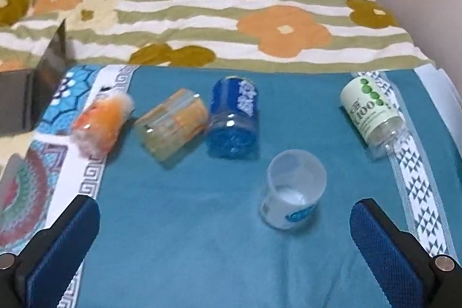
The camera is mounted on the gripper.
Q1. Tell me the actual length of the blue bottle.
Options: 4 inches | 2 inches
A1. 4 inches

Q2. Depth of the translucent cup seen at (x=296, y=178) from the viewer?
Options: 12 inches | 23 inches | 76 inches | 41 inches
A2. 12 inches

Q3. To pick up the blue bottle, how wide is it across?
A3. 2 inches.

